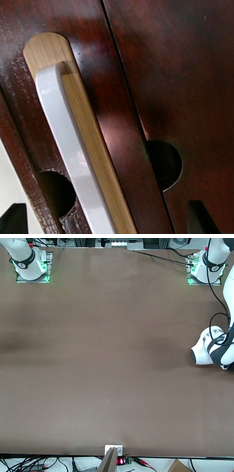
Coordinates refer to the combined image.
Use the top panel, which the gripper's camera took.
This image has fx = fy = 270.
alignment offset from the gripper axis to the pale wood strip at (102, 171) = 0.3 cm left and 0.4 cm up
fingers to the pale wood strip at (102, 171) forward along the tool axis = 2.1 cm
